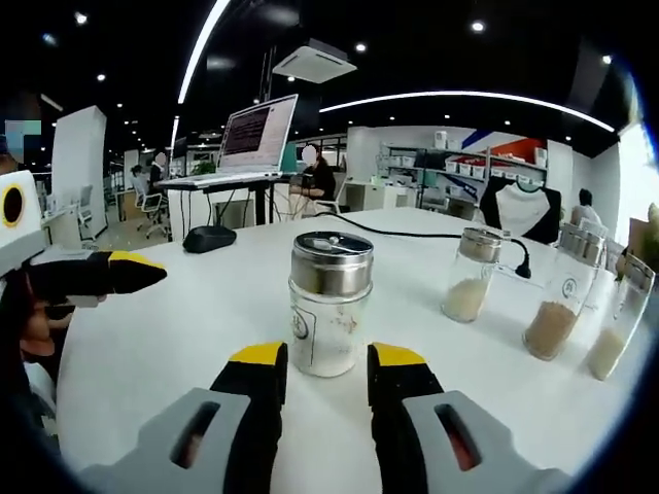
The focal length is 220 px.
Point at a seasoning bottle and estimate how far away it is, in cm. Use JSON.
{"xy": [331, 283], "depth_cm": 10.1}
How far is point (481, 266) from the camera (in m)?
0.161
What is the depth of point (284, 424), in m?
0.089
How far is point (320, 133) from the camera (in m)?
5.195
